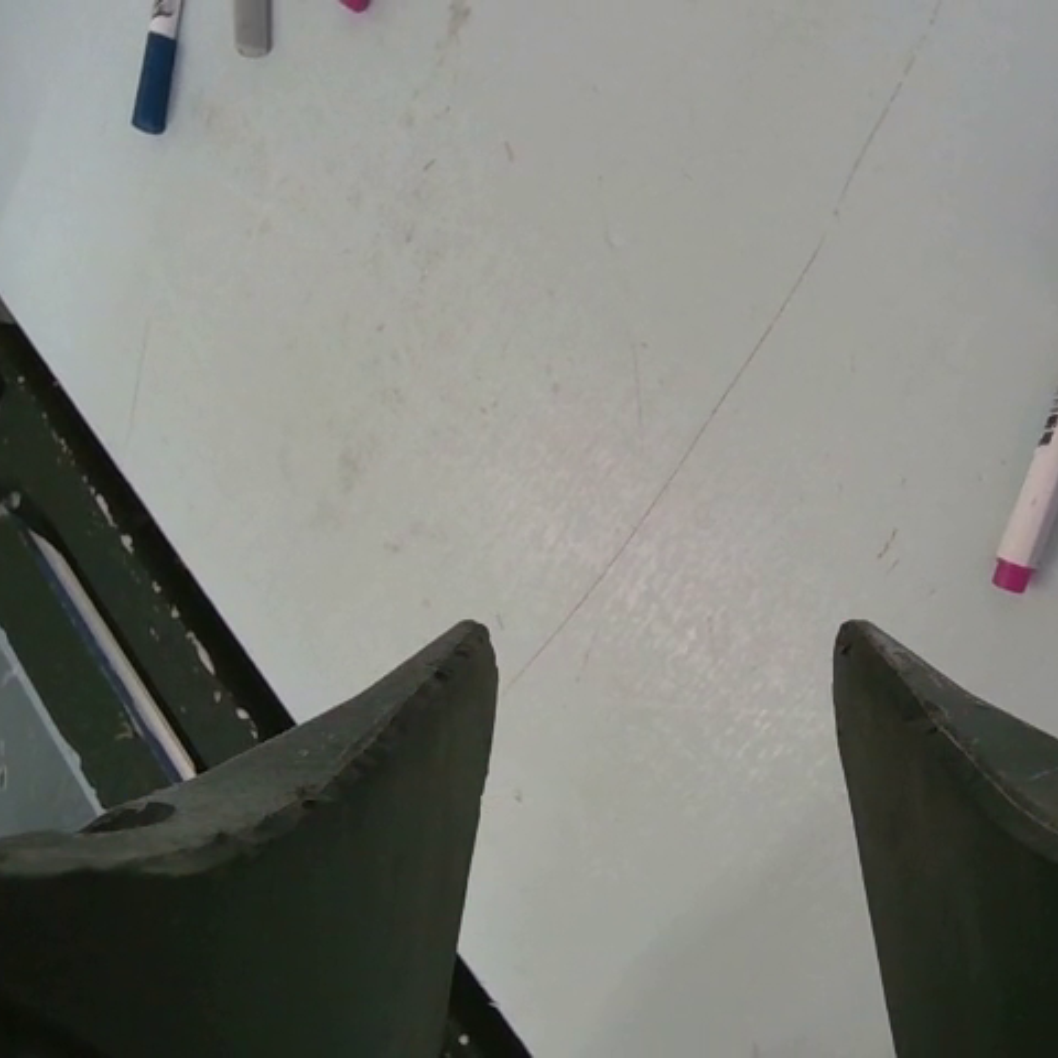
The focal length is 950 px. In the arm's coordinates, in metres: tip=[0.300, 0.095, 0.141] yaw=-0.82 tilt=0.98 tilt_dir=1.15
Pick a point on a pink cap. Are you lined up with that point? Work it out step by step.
Pink cap: pixel (1010, 574)
Where the gripper would land if it went straight down: (911, 585)
Offset right in the image ≈ 0.029 m
Offset up in the image ≈ 0.005 m
Image right, in the arm's axes = (cos(yaw), sin(yaw)) = (cos(-0.82), sin(-0.82)) = (0.682, -0.731)
Image up, in the arm's axes = (-sin(yaw), cos(yaw)) = (0.731, 0.682)
Move = offset right × image right + offset up × image up = 0.029 × (0.682, -0.731) + 0.005 × (0.731, 0.682) = (0.023, -0.018) m
Goal = tip + move = (0.300, 0.095) + (0.023, -0.018) = (0.323, 0.077) m
Distance to move = √(0.023² + (-0.018)²) = 0.029 m
Lined up (within 0.02 m)? 0.029 ≥ 0.02, so no
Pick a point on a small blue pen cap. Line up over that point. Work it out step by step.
Small blue pen cap: pixel (159, 45)
Where the gripper would land if it went straight down: (911, 585)
Offset right in the image ≈ -0.322 m
Offset up in the image ≈ 0.229 m
Image right, in the arm's axes = (cos(yaw), sin(yaw)) = (cos(-0.82), sin(-0.82)) = (0.682, -0.731)
Image up, in the arm's axes = (-sin(yaw), cos(yaw)) = (0.731, 0.682)
Move = offset right × image right + offset up × image up = -0.322 × (0.682, -0.731) + 0.229 × (0.731, 0.682) = (-0.052, 0.392) m
Goal = tip + move = (0.300, 0.095) + (-0.052, 0.392) = (0.248, 0.487) m
Distance to move = √((-0.052)² + 0.392²) = 0.395 m
Lined up before moving (within 0.02 m)? 0.395 ≥ 0.02, so no
